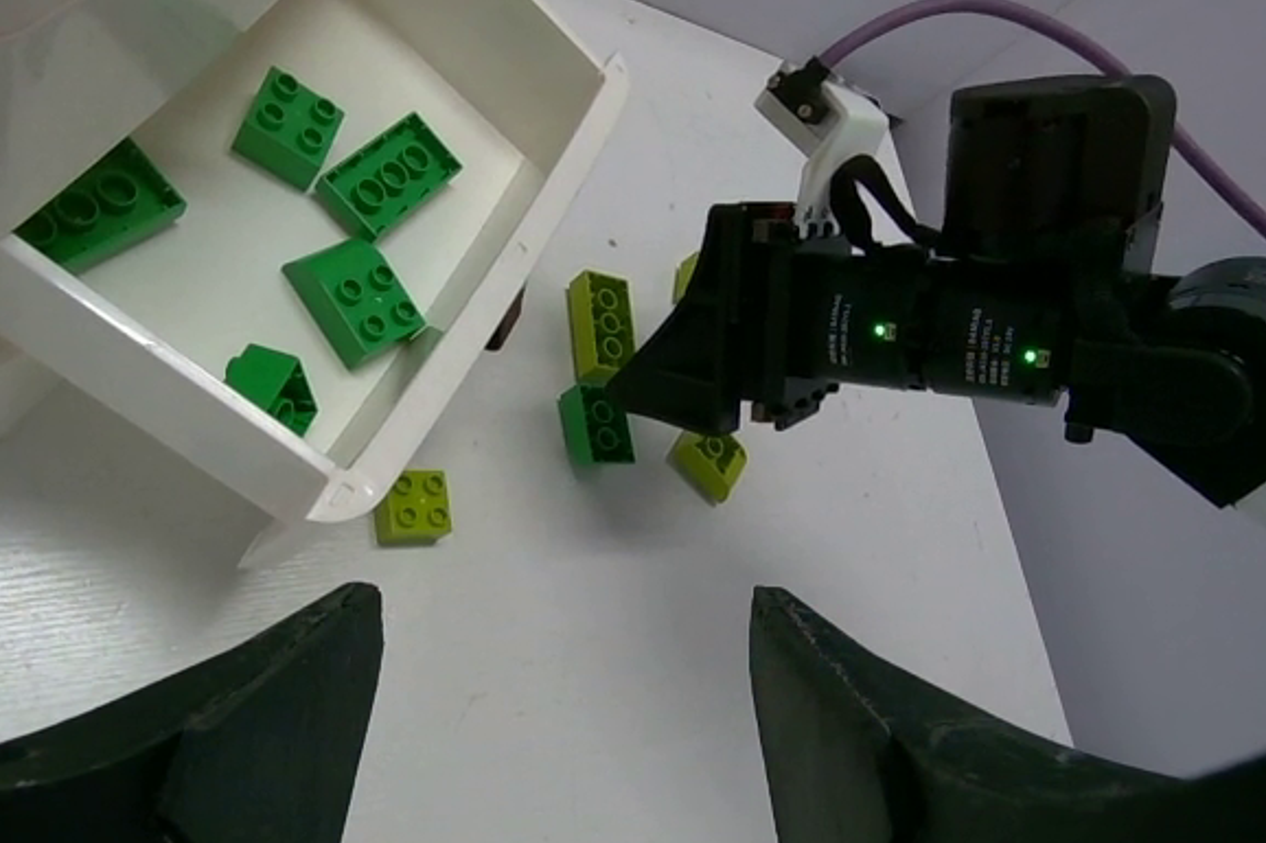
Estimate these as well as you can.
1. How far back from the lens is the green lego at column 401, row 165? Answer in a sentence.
I'd estimate 36.6 cm.
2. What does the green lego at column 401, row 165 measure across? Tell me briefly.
Maybe 3.1 cm.
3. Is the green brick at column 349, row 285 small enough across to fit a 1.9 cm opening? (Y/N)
N
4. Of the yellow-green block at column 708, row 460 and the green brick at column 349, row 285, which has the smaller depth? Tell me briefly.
Closer: the green brick
